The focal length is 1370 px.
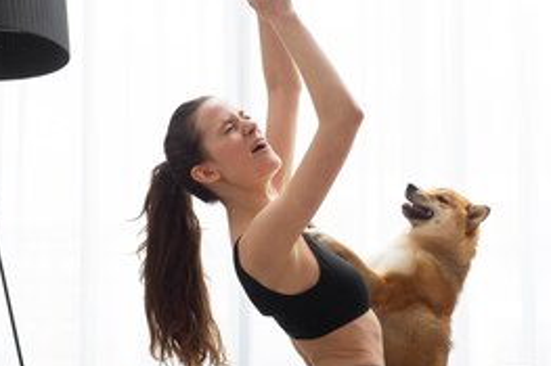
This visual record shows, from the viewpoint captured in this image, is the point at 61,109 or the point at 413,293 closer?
the point at 413,293

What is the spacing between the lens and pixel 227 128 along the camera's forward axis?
236cm

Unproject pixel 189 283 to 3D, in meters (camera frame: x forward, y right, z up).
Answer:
(2.42, -0.15, -0.18)

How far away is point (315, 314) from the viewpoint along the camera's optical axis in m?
2.28

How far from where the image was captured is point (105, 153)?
13.0ft

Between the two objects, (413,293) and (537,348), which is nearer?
(413,293)

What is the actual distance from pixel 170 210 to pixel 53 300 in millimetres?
1574

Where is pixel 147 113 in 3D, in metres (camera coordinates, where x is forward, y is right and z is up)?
(3.98, -0.37, 0.20)

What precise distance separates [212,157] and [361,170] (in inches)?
65.3

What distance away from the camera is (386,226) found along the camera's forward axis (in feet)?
12.9

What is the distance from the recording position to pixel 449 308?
2.47 metres

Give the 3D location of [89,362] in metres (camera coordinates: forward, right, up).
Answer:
(3.87, -0.53, -0.51)

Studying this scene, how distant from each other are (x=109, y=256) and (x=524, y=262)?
120cm

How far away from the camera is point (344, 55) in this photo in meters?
4.02

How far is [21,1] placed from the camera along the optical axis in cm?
342

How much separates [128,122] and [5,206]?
1.39 feet

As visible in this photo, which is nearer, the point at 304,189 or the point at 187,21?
the point at 304,189

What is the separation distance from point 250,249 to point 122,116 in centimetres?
184

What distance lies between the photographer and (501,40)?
4.06 meters

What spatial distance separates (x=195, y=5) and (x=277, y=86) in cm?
147

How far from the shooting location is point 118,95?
398cm
